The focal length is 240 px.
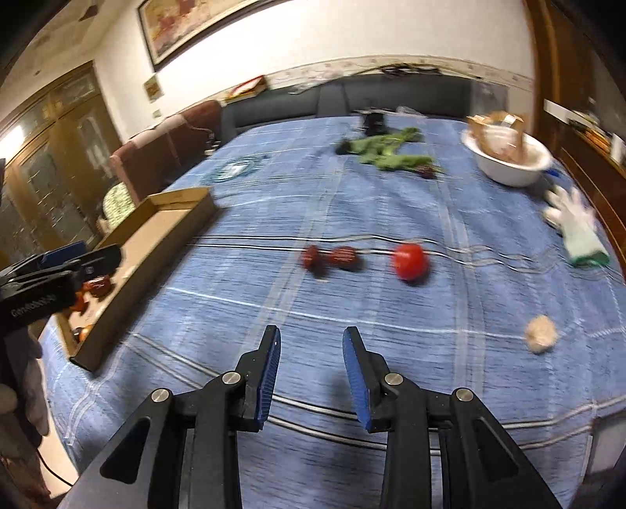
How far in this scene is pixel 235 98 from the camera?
4.425 ft

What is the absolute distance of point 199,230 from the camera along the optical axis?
0.313 metres

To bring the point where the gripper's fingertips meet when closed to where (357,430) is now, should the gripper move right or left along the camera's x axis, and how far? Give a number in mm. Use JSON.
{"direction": "right", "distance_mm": 28}

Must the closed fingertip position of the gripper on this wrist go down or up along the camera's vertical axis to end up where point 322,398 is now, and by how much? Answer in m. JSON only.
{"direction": "down", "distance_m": 0.045}

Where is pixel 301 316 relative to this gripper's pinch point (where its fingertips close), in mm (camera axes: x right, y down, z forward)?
(-7, 0, 56)

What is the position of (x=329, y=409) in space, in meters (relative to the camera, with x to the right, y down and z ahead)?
(0.013, 0.086, 0.131)

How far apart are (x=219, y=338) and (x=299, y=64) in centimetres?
173.7

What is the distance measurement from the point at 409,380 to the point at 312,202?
250 mm

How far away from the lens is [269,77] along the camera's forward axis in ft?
4.272

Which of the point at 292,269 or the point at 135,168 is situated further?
the point at 135,168

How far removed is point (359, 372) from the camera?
8.5cm

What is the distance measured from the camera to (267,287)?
0.215 meters

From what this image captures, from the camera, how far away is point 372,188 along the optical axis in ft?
0.930

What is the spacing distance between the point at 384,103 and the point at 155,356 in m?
1.360

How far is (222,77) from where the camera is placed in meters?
1.389

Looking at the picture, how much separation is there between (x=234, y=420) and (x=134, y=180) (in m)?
1.693

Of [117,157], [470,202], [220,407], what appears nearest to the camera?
[220,407]

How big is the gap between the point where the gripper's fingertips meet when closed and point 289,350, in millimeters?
47

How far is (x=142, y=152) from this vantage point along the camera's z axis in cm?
114.4

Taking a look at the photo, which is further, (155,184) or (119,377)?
(155,184)

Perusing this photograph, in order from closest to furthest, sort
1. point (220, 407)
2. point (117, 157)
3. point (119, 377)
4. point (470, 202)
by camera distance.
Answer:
point (220, 407) → point (119, 377) → point (470, 202) → point (117, 157)

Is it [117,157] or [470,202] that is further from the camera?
[117,157]

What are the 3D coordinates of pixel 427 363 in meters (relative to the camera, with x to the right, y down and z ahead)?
(0.078, 0.062, 0.137)

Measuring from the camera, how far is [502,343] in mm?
127

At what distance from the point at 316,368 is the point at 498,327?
14.1 centimetres

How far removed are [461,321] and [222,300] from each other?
0.205m

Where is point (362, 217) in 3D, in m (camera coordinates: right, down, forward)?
(0.057, -0.056, 0.248)
